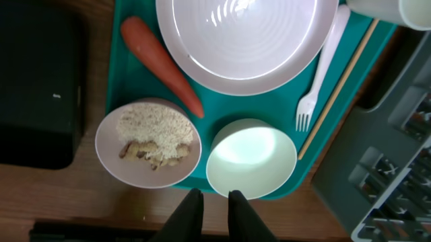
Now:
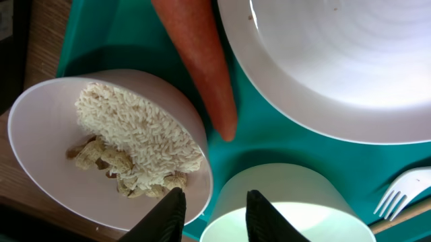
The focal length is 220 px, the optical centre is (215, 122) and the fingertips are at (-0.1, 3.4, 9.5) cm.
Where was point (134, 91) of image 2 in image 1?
[146, 108]
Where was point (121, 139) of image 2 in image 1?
[147, 135]
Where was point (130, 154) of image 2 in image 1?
[154, 141]
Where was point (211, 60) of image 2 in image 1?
[178, 80]
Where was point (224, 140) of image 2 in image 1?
[199, 118]
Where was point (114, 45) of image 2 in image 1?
[129, 91]
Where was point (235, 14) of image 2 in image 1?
[181, 57]
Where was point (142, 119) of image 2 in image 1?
[155, 121]
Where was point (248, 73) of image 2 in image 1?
[196, 80]
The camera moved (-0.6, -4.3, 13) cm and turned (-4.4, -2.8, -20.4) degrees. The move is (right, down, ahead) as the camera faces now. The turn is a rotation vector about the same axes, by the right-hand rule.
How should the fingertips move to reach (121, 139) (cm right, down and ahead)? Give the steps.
Same point in image 1: (147, 135)
Lens distortion: small
Without the rotation = (147, 135) rotated by (4.4, 2.8, 20.4) degrees = (161, 96)
Parallax in y = 96 − 139 = -43 px
Pixels from centre = 96 − 122 = -26 px
Depth = (focal length × move down − pixels from centre × move ahead) / parallax = (220 × (-4.3) − (-26) × 13) / (-43) = (-946 − (-338)) / (-43) = -608 / (-43) = 14.1 cm
Right of the camera = (x − centre x) × depth / focal length = (121 − 215) × 14.1 / 220 = -6.0 cm
Down from the camera = (y − centre y) × depth / focal length = (139 − 122) × 14.1 / 220 = 1.1 cm
Offset = (right, down, depth) − fingertips = (-6.0, 1.1, 14.1) − (-0.1, 3.4, 9.5) = (-5.9, -2.3, 4.6) cm
Would the fingertips close on that exact spot? no
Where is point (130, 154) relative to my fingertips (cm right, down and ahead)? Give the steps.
Same point in image 1: (154, 141)
Lens distortion: small
Without the rotation = (154, 141) rotated by (4.4, 2.8, 20.4) degrees = (165, 104)
Parallax in y = 104 − 154 = -50 px
Pixels from centre = 104 − 122 = -18 px
Depth = (focal length × move down − pixels from centre × move ahead) / parallax = (220 × (-4.3) − (-18) × 13) / (-50) = (-946 − (-234)) / (-50) = -712 / (-50) = 14.2 cm
Right of the camera = (x − centre x) × depth / focal length = (130 − 215) × 14.2 / 220 = -5.5 cm
Down from the camera = (y − centre y) × depth / focal length = (154 − 122) × 14.2 / 220 = 2.1 cm
Offset = (right, down, depth) − fingertips = (-5.5, 2.1, 14.2) − (-0.1, 3.4, 9.5) = (-5.4, -1.3, 4.7) cm
Would the fingertips close on that exact spot? no
